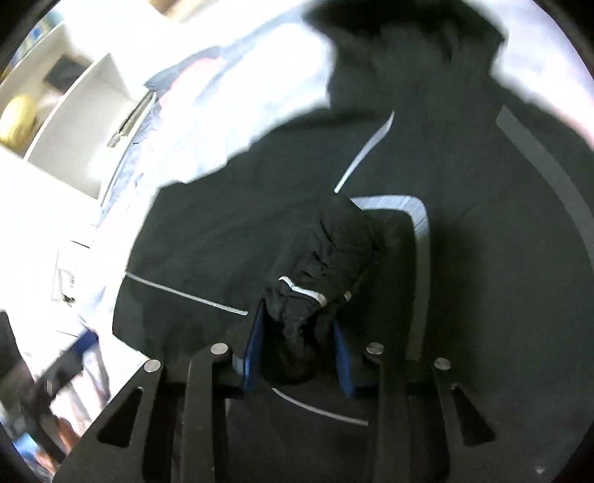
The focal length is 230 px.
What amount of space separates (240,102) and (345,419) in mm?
478

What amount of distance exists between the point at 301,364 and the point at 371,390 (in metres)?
0.049

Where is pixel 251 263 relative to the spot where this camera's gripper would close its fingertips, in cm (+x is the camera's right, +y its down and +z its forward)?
(-4.2, -2.1, 7.9)

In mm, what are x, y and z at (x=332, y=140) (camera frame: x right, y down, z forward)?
(39, -113, 223)

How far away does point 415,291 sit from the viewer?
145 millimetres

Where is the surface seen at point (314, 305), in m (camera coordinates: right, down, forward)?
(0.008, 0.027, 0.103)

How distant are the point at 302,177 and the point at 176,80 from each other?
33.01 inches

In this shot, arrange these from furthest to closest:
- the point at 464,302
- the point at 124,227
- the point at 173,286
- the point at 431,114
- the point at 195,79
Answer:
the point at 195,79 → the point at 124,227 → the point at 173,286 → the point at 431,114 → the point at 464,302

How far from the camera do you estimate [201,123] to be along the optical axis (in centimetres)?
42.0

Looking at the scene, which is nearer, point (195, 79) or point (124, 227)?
point (124, 227)

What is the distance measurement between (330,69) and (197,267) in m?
0.350

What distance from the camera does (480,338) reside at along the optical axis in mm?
110

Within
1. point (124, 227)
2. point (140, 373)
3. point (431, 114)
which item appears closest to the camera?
point (140, 373)

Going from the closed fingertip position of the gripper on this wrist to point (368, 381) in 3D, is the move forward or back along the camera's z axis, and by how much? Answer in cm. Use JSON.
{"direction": "back", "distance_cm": 6.4}

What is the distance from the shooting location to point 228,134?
33.6 cm

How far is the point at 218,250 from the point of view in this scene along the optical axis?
22.6 cm

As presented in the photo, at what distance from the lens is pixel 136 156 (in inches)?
22.77

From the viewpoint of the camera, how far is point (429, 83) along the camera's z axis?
17.7 centimetres

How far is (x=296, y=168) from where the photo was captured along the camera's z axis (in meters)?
0.231

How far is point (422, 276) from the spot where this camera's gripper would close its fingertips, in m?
0.093

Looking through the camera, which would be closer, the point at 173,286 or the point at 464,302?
the point at 464,302

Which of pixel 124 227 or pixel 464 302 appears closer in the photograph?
pixel 464 302

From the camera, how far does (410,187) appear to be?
17.1 cm

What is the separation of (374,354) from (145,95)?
116.2 centimetres

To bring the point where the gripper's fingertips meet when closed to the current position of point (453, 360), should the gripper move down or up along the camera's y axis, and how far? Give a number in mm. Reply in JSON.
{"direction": "down", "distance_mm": 41}

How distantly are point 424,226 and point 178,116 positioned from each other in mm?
701

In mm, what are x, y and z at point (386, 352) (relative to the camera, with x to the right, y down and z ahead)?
(34, 39, 74)
